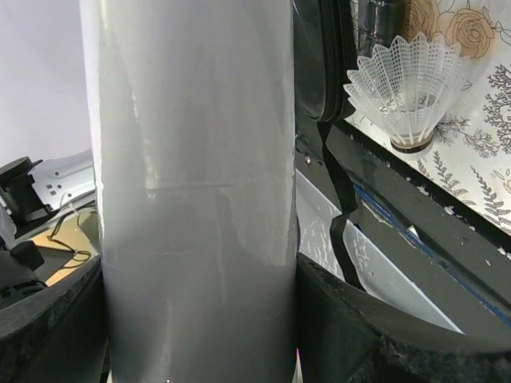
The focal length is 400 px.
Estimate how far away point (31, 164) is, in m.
0.57
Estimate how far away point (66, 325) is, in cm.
8.9
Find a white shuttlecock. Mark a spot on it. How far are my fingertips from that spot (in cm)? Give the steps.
Where the fingertips would meet: at (202, 253), depth ~ 14.9 cm
White shuttlecock: at (407, 85), depth ~ 25.6 cm
Ahead = object depth - fingertip depth = 25.6 - 14.9 = 10.7 cm
Right of the fingertips ~ 13.3 cm
Down from the fingertips ~ -9.6 cm
Distance = sqrt(ahead**2 + right**2 + down**2) = sqrt(10.7**2 + 13.3**2 + (-9.6)**2) = 19.6 cm
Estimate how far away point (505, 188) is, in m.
0.23
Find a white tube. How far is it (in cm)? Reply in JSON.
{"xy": [188, 40], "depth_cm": 8.9}
